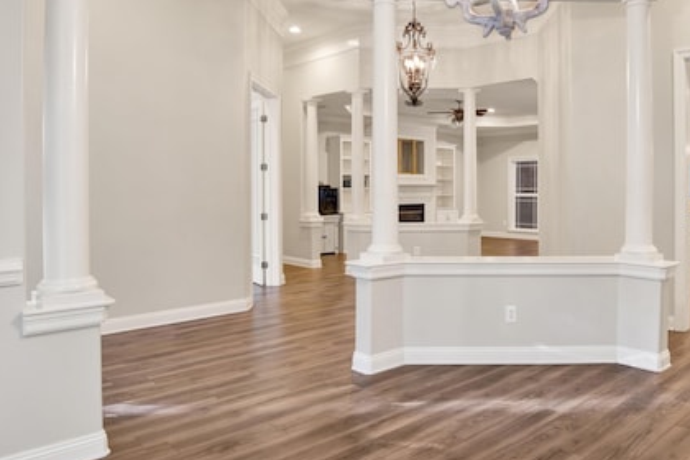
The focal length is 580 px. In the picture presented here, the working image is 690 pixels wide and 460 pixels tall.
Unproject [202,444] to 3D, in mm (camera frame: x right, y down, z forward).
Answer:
(-662, 1017, 2972)

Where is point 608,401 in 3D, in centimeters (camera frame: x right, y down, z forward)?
(150, 98, 322)

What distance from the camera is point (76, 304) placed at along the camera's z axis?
107 inches

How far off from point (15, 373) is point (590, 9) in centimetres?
509

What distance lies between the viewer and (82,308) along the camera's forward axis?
2746mm

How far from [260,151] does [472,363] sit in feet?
13.7

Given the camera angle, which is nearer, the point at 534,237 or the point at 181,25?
the point at 181,25

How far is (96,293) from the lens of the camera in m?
2.82

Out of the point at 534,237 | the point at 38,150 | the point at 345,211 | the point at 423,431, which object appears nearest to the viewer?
the point at 423,431

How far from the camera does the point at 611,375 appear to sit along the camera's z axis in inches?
144

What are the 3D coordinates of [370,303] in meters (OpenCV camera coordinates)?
(0.18, 0.48, 3.88)

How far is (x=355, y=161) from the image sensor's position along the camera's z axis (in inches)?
321

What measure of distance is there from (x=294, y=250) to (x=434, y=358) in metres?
5.56

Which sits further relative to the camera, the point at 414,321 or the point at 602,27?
the point at 602,27

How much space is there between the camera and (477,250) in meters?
8.15

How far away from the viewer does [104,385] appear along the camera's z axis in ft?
12.7

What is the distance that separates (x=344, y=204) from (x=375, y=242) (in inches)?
293

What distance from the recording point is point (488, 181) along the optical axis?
14.6 meters

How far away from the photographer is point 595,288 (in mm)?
3909

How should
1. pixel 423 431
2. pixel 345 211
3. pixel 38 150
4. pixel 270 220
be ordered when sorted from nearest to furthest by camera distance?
pixel 423 431 → pixel 38 150 → pixel 270 220 → pixel 345 211

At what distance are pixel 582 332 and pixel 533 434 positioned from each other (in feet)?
4.37

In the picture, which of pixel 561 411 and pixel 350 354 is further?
pixel 350 354

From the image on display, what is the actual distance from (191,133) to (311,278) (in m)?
3.08
